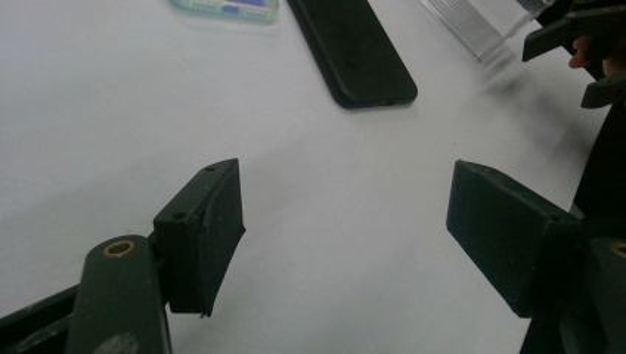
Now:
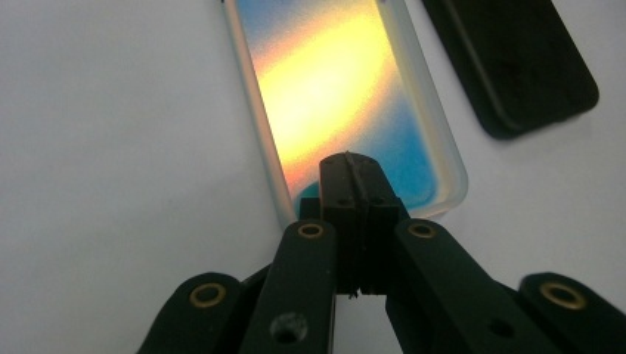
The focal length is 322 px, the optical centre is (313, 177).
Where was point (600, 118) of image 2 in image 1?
[424, 108]
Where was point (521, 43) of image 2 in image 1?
[362, 54]
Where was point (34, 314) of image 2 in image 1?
[5, 147]
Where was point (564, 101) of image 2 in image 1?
[390, 89]
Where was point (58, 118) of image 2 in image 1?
[39, 49]
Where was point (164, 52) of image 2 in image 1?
[116, 26]
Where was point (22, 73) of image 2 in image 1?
[19, 21]
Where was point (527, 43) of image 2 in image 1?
[366, 54]
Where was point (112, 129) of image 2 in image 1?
[75, 60]
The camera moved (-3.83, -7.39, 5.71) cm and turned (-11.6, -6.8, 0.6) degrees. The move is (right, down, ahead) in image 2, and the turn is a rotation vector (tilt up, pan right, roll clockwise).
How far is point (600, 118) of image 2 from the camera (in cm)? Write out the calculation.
In image 1: (424, 108)
Lens distortion: small
With the camera's turn undone = (424, 108) rotated by (11.6, 6.8, -0.6) degrees = (477, 28)
Disparity in x = 477 − 600 = -123 px
Pixels from centre = 477 − 313 = 164 px
Depth = (focal length × move right − pixels from centre × move ahead) / disparity = (322 × (-3.83) − 164 × 5.71) / (-123) = (-1233.26 − 936.44) / (-123) = -2169.7 / (-123) = 17.6 cm
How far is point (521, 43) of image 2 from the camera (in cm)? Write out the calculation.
In image 1: (362, 54)
Lens distortion: small
With the camera's turn undone = (362, 54) rotated by (11.6, 6.8, -0.6) degrees = (408, -34)
Disparity in x = 408 − 521 = -113 px
Pixels from centre = 408 − 313 = 95 px
Depth = (focal length × move right − pixels from centre × move ahead) / disparity = (322 × (-3.83) − 95 × 5.71) / (-113) = (-1233.26 − 542.45) / (-113) = -1775.71 / (-113) = 15.7 cm
